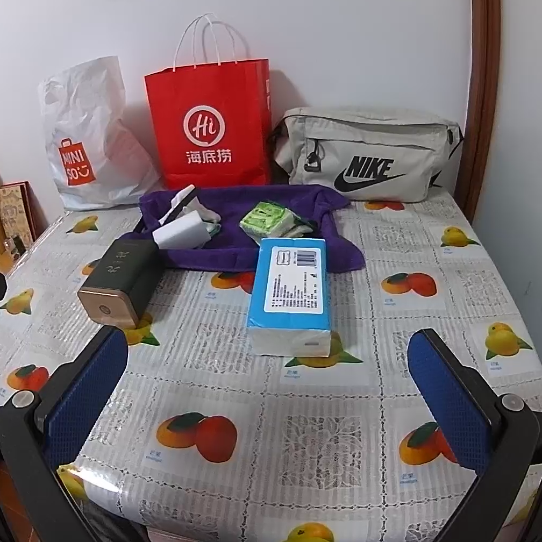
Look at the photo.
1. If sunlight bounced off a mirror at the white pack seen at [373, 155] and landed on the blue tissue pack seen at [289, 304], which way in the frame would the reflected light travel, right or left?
left
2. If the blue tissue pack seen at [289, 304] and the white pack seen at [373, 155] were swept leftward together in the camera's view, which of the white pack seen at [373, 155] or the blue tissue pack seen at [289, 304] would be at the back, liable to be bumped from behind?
the white pack
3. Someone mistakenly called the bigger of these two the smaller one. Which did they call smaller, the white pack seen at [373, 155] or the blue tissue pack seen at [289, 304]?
the white pack
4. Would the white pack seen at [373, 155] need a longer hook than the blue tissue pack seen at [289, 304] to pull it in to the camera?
yes
